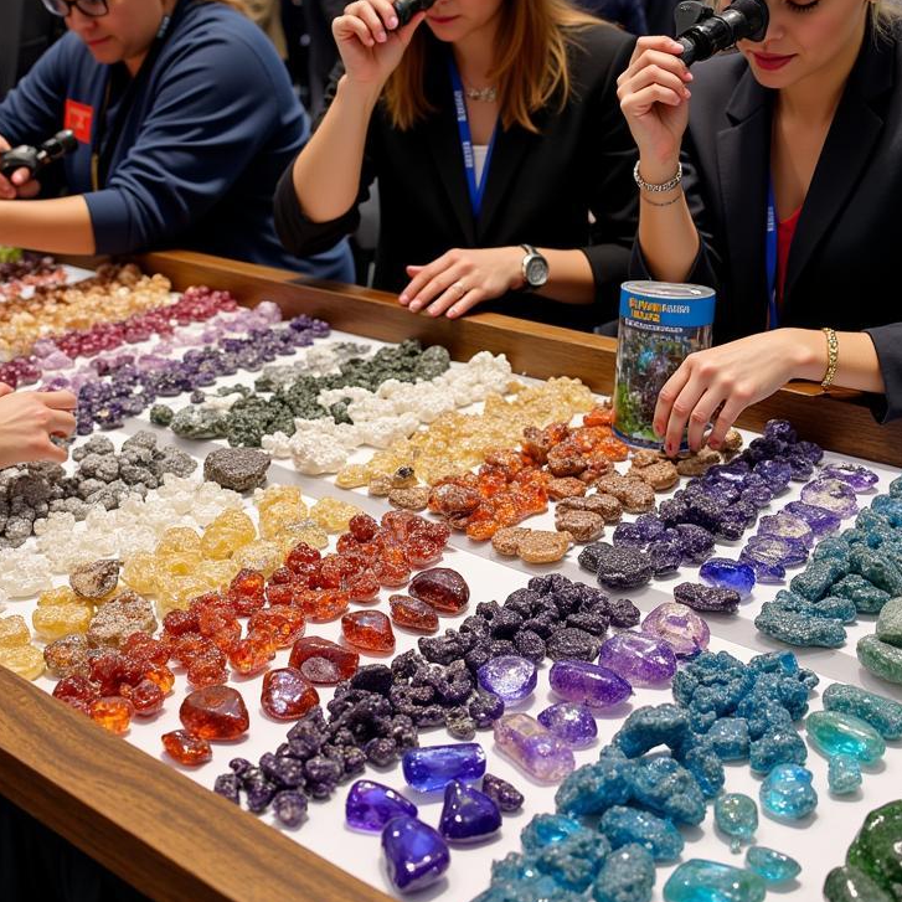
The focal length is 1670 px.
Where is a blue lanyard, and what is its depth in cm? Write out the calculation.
Pixel: (467, 147)
Edge pixels: (452, 60), (480, 217)
Apparent size = sqrt((480 - 452)**2 + (217 - 60)**2) = 159 px
Real size ~ 17.0 cm
Distance from the camera = focal length * real size / apparent size = 1670 * 17.0 / 159 = 178.6 cm
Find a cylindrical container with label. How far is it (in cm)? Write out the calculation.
Pixel: (655, 348)
Edge pixels: (624, 439), (675, 284)
Apparent size = sqrt((675 - 624)**2 + (439 - 284)**2) = 163 px
Real size ~ 13.0 cm
Distance from the camera = focal length * real size / apparent size = 1670 * 13.0 / 163 = 133.2 cm
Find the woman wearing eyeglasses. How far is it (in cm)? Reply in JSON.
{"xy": [129, 103], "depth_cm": 197.8}
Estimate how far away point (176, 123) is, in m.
1.873
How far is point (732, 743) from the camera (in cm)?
105.0
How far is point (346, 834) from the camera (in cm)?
101.8
